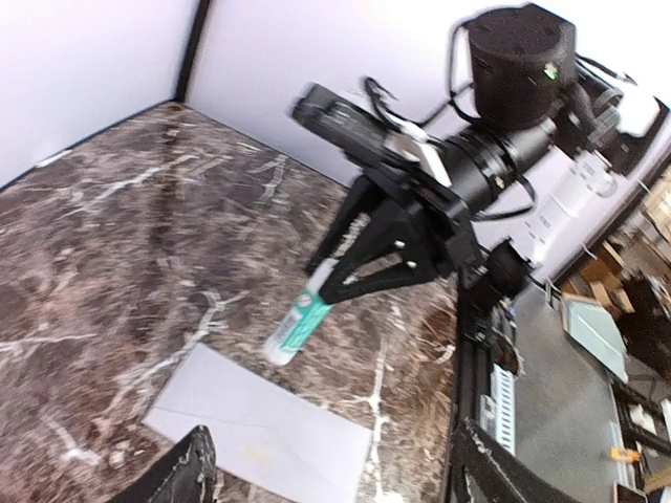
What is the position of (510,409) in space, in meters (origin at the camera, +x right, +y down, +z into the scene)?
(0.281, 0.240, 0.469)

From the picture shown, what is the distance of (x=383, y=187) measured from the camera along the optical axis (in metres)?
0.226

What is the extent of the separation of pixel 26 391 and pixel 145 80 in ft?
2.039

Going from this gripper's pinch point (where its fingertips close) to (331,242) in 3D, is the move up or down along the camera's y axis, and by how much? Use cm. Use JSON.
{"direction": "up", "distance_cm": 6.1}

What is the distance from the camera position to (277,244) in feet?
1.729

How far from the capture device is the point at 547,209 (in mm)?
460

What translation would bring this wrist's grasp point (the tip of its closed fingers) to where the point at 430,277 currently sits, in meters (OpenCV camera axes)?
(0.066, -0.038, 0.140)

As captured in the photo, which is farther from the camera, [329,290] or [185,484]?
[329,290]

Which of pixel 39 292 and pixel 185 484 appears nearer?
pixel 185 484

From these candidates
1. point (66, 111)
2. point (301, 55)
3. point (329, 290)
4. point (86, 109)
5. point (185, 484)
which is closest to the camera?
point (185, 484)

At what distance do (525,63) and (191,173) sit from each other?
528 millimetres

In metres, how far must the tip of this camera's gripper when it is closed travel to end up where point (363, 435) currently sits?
0.314

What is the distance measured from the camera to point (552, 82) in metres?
0.158

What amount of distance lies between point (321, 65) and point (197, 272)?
0.483 m

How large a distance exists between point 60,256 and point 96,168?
18.7 cm

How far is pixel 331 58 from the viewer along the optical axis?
2.108 feet

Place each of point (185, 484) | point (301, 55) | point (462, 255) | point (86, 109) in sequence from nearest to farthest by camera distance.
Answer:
point (185, 484) → point (462, 255) → point (86, 109) → point (301, 55)

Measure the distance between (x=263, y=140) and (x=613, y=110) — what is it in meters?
0.706

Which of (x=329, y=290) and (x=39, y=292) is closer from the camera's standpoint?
(x=329, y=290)

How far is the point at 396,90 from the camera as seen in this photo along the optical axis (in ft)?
2.108

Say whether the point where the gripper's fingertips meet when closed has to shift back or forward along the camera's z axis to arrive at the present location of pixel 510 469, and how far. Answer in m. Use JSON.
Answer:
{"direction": "back", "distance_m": 0.030}

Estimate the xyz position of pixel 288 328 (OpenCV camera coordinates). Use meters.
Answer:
(-0.028, 0.055, 0.259)

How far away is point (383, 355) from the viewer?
0.460 metres

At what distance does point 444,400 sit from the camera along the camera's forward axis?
0.442 meters

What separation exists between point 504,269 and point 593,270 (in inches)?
130.54

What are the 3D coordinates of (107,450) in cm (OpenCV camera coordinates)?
(-19.8, 17.8, 25.0)

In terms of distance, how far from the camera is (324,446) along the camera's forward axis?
13.34 inches
